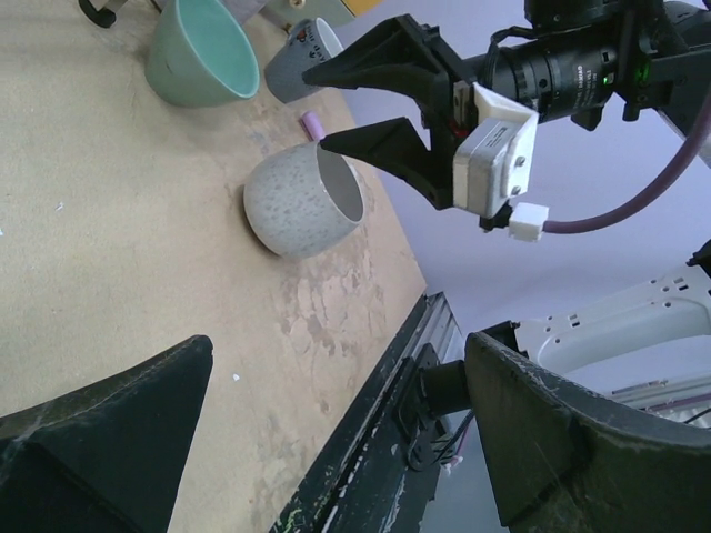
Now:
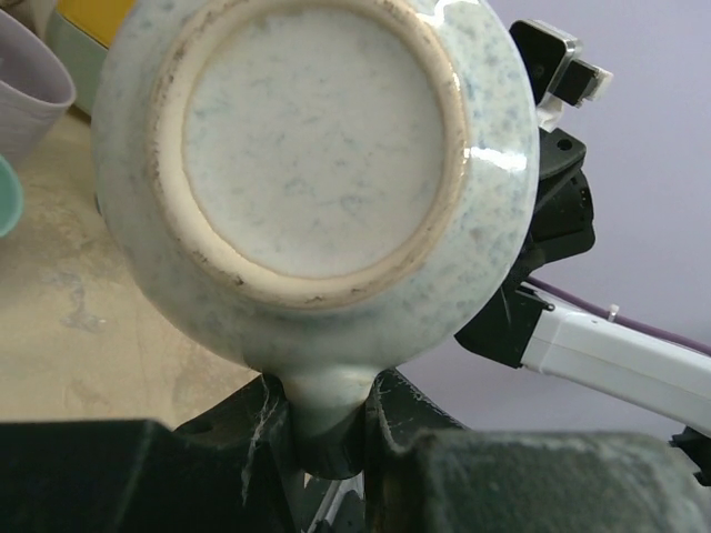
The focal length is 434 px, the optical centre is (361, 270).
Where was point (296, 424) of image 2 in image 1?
on the gripper
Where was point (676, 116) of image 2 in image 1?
out of view
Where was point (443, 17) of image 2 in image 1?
out of view
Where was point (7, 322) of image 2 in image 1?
[235, 161]
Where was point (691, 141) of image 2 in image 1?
out of view
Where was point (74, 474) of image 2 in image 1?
on the gripper
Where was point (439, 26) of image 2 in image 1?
out of view
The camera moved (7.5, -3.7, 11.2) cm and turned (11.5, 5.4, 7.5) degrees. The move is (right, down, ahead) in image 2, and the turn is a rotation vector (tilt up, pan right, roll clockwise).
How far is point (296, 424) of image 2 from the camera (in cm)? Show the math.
Match in image 1: it moves with the camera, so can't triangulate
Depth ≈ 7.5 cm
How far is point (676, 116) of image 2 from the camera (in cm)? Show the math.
Match in image 1: out of view, so can't triangulate
Depth ≈ 57.3 cm
